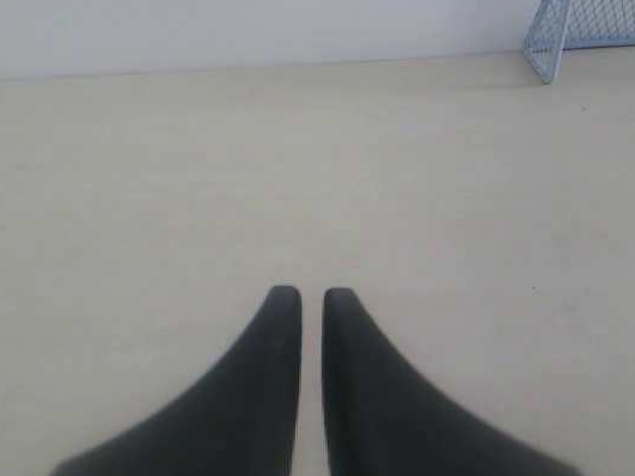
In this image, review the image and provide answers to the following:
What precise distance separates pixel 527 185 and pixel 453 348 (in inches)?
6.77

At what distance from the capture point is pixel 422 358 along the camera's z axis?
332 millimetres

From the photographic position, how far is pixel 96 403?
32.9 cm

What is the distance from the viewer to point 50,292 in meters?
0.40

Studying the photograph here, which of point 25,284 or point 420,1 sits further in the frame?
point 420,1

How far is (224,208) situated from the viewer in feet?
1.50

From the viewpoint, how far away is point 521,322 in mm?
346

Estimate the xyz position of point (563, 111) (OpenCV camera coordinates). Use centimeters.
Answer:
(22.3, -11.4, 52.8)

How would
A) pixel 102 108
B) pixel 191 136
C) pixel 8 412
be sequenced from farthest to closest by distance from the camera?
pixel 102 108, pixel 191 136, pixel 8 412

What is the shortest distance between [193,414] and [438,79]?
0.58 metres

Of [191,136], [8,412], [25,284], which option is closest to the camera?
[8,412]

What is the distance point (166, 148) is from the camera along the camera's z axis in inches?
21.07

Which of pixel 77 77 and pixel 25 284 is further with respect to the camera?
pixel 77 77

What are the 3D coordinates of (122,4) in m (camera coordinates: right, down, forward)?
(-0.208, -0.249, 0.616)

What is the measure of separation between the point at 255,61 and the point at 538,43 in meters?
0.31

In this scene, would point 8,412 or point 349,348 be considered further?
point 8,412

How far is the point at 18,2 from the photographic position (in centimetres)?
61.8

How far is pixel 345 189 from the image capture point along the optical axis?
18.25 inches

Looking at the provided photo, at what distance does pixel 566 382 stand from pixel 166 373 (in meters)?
0.21

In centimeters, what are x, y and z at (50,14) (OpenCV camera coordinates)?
(-28.7, -24.0, 62.4)

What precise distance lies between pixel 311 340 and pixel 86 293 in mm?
160

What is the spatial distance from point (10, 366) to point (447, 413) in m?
0.35

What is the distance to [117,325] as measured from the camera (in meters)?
0.37
